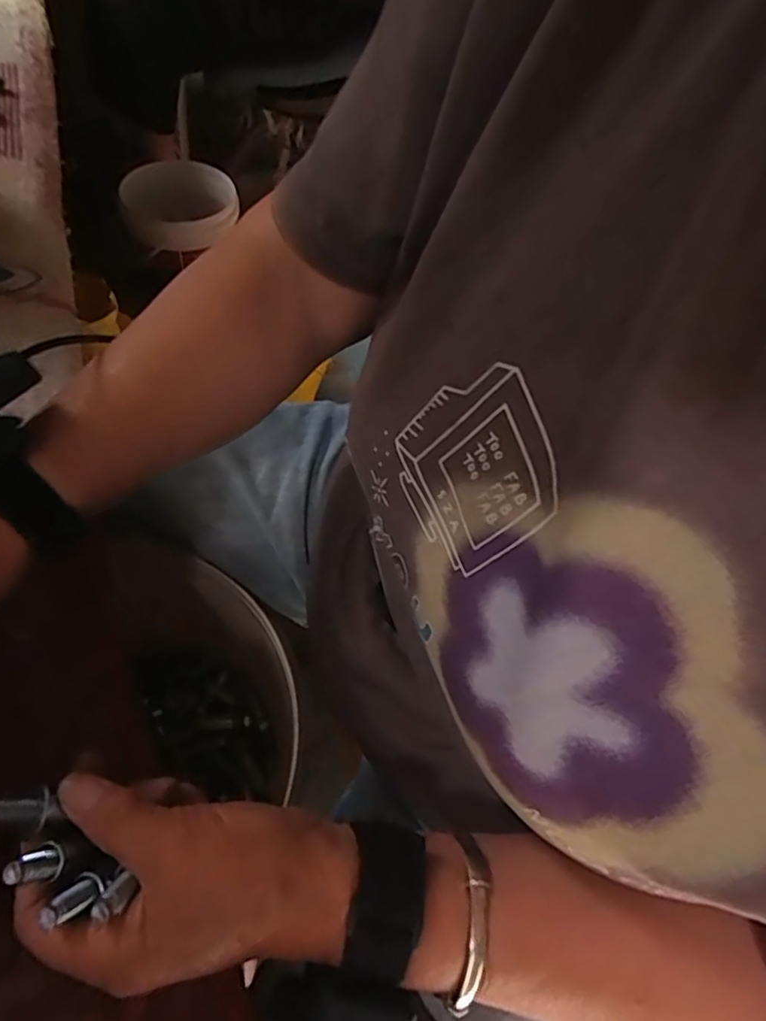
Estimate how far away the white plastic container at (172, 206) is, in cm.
110.1
